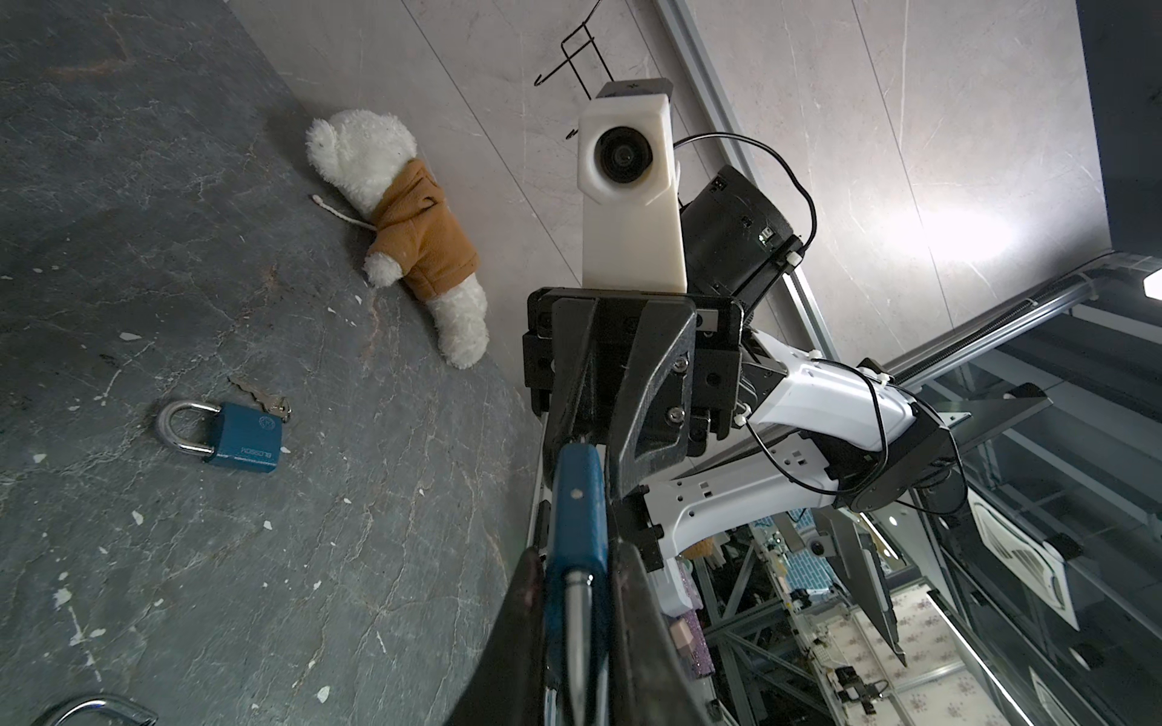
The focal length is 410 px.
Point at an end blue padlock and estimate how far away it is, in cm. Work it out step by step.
Location: (244, 444)
Edges: (213, 463), (223, 404)
Span in pixels = sqrt((223 - 213)^2 + (463 - 404)^2) = 60 px
Real span ≈ 3.4 cm
Depth = focal length * real span / span in pixels = 410 * 3.4 / 60 = 23.2 cm
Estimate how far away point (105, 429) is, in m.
0.21
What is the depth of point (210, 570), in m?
0.22
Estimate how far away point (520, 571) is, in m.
0.08
